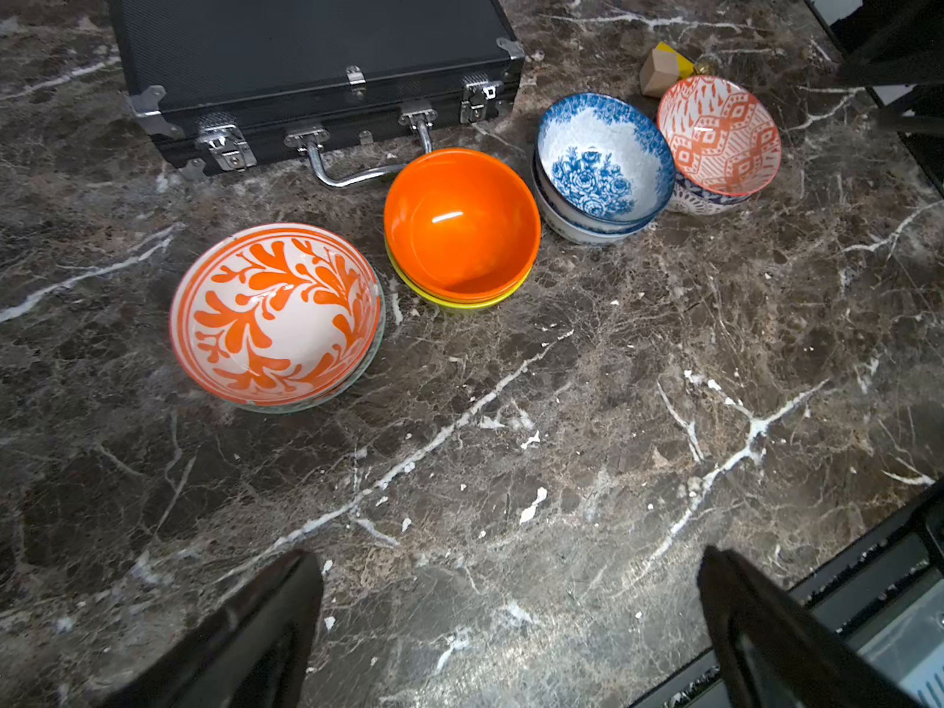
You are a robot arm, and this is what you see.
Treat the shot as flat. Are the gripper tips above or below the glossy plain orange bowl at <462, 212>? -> Below
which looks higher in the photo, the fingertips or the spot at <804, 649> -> The fingertips
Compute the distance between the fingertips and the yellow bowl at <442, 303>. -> 200 millimetres
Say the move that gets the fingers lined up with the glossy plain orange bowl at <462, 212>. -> Left 37 millimetres; up 32 millimetres
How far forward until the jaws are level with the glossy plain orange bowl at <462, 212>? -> 264 millimetres
